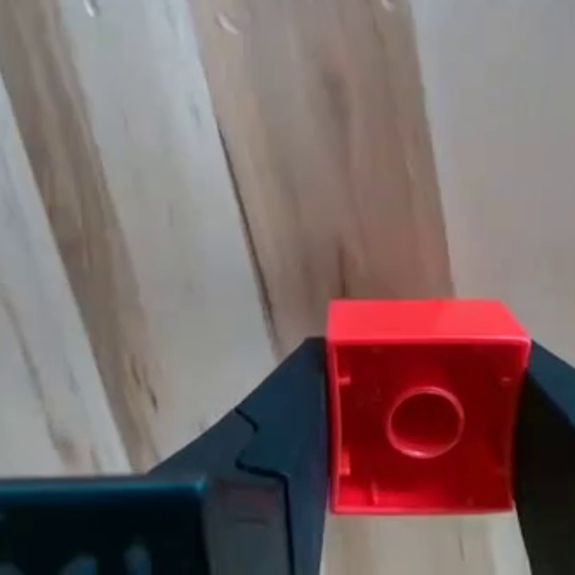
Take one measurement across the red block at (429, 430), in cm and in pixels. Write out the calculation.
True size ≈ 3.6 cm
Opposite edges: (429, 301), (429, 513)
Apparent size = 513 − 301 = 212 px
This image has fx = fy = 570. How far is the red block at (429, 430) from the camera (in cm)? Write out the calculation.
Depth = focal length × true size / apparent size = 570 × 3.6 / 212 = 9.7 cm
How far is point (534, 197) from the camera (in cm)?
12.0
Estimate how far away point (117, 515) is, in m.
0.036
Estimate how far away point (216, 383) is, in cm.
13.6
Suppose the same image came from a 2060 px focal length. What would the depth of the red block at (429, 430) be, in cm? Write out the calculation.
Depth = focal length × true size / apparent size = 2060 × 3.6 / 212 = 35.0 cm
